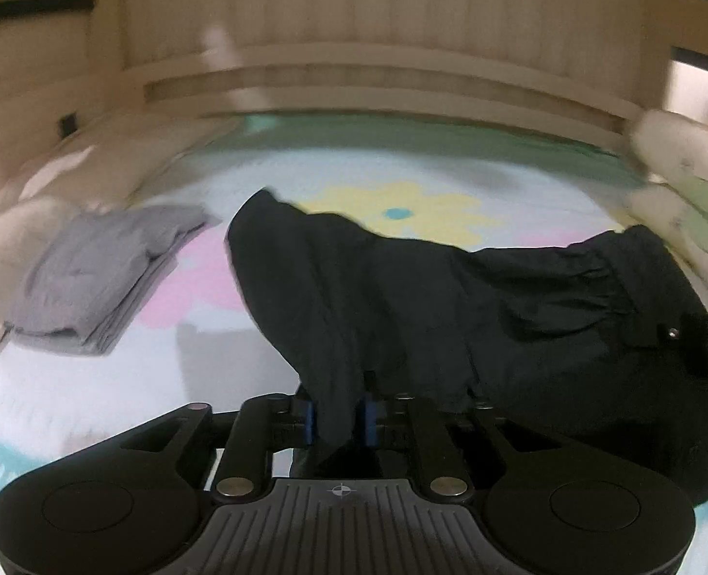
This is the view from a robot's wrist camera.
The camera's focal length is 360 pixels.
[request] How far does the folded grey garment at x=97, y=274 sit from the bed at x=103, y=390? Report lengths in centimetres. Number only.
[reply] 16.4
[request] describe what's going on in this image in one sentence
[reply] A gripper is holding up a piece of black clothing over a bed, with a folded grey cloth lying off to the left.
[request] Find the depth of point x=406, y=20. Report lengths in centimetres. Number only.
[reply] 86.8
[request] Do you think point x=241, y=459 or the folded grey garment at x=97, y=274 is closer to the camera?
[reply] point x=241, y=459
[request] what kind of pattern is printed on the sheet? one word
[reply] Floral
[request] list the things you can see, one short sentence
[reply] A black garment, a folded grey cloth, pillows, a bed with a printed sheet, a headboard and a black gripper.
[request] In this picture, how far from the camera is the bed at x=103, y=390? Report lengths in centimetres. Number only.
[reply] 27.7
